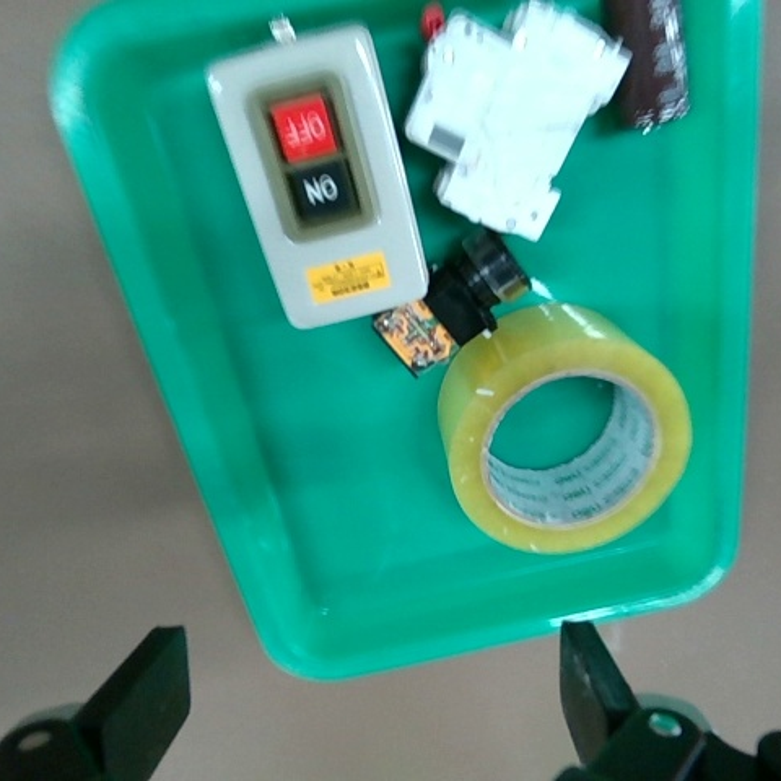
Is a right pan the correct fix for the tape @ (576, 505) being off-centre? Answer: Yes.
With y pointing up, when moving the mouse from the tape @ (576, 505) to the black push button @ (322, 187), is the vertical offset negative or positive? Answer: Positive.
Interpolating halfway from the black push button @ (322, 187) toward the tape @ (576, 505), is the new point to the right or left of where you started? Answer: Right.
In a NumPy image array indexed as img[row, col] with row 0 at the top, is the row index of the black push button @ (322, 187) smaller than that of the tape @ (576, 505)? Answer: Yes.
